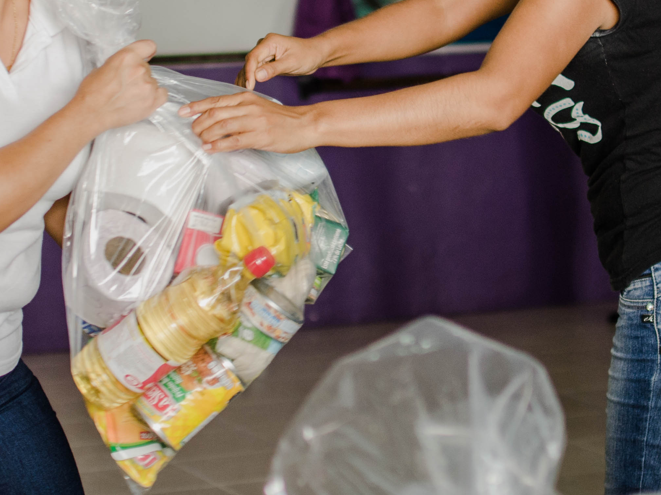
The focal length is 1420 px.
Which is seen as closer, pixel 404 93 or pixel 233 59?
pixel 404 93

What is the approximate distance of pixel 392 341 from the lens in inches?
46.1

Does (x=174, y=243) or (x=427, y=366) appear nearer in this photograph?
(x=427, y=366)

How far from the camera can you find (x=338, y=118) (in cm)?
163

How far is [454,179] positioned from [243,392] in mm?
1483

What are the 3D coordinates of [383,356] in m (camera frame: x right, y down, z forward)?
(0.04, 0.09, 1.16)

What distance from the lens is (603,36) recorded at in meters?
1.68

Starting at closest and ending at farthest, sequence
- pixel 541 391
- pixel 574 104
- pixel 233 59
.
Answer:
pixel 541 391, pixel 574 104, pixel 233 59

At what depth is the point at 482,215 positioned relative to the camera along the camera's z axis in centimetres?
592

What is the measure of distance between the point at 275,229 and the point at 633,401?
20.3 inches

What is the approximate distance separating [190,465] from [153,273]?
7.85ft

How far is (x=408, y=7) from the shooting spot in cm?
213

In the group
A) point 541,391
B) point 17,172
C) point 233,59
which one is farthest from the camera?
point 233,59

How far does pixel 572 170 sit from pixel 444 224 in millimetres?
616

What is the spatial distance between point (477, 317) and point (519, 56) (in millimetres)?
4321

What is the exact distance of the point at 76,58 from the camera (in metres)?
1.75

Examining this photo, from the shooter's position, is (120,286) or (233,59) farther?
(233,59)

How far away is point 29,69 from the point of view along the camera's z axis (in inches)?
65.8

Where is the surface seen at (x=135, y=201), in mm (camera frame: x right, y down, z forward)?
(-230, -55, 1682)

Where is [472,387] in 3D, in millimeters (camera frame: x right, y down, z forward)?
(106, 104, 1064)

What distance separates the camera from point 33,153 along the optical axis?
1.48 m

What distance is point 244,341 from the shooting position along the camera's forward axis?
5.36 feet

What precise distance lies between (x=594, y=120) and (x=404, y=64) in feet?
13.4
